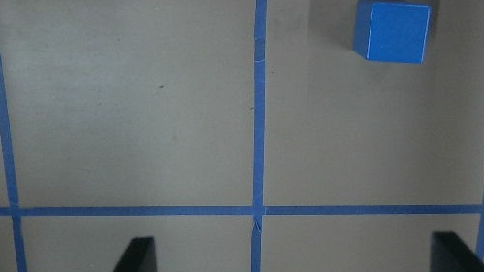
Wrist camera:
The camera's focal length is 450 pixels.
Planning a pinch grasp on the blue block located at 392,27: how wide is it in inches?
~2.5 inches
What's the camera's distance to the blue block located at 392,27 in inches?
~14.8 inches
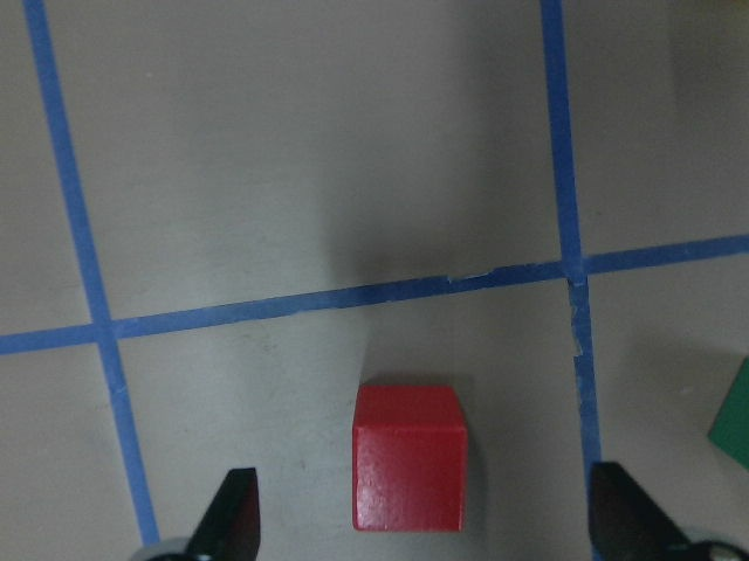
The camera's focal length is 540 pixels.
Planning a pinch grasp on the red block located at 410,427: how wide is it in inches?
~1.9 inches
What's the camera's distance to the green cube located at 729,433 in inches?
~10.6 inches
